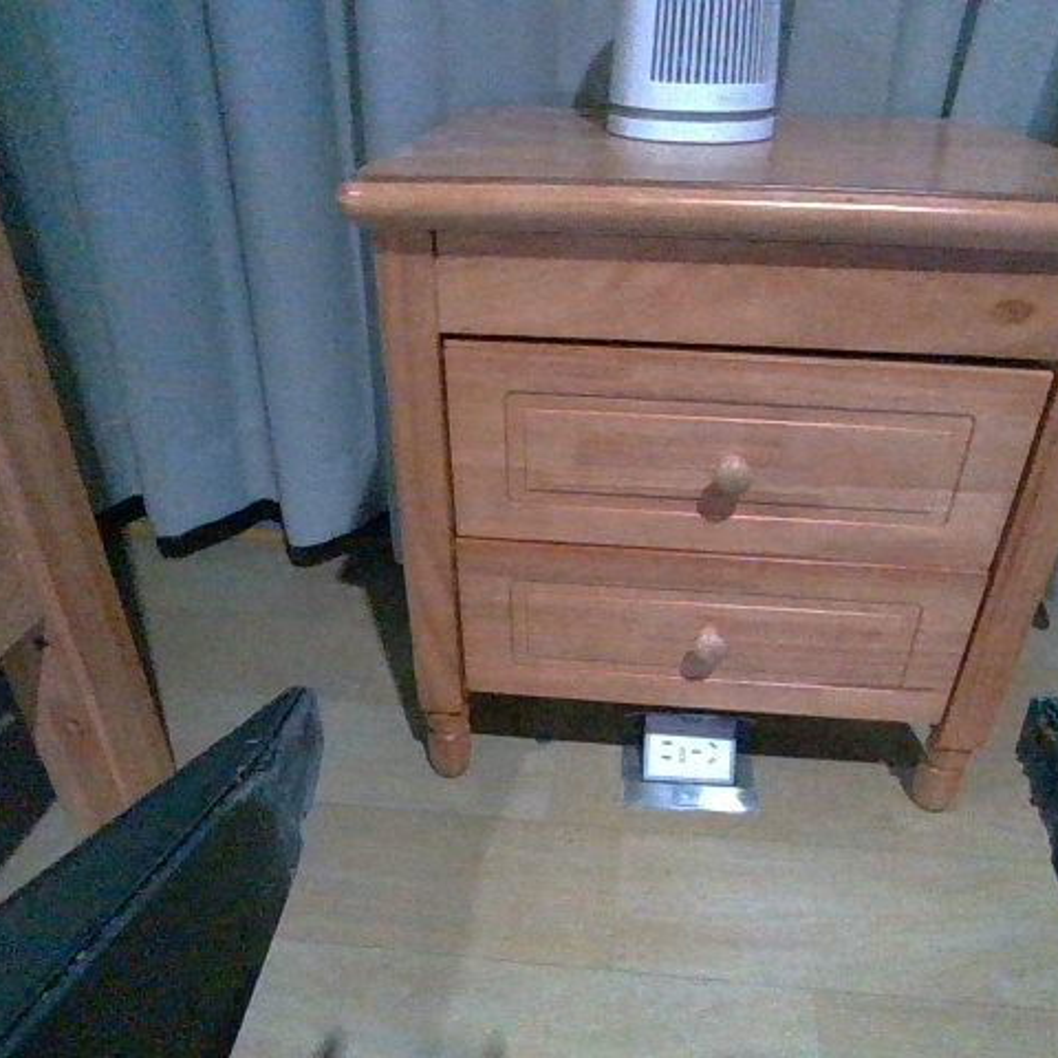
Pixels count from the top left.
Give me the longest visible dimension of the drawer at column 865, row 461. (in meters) 0.358 m
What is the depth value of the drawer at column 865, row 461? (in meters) 0.546 m
